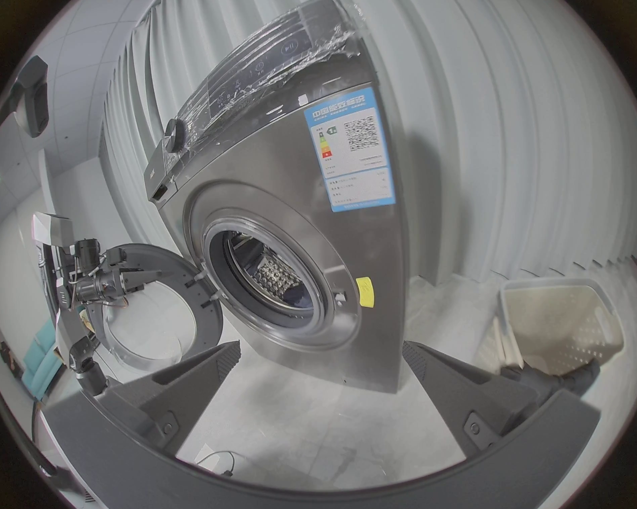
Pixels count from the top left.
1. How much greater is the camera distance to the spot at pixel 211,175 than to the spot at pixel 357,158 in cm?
7.9
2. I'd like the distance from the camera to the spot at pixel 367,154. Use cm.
14.3
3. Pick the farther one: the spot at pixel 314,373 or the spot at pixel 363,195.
spot at pixel 314,373
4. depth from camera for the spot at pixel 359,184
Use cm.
16.2
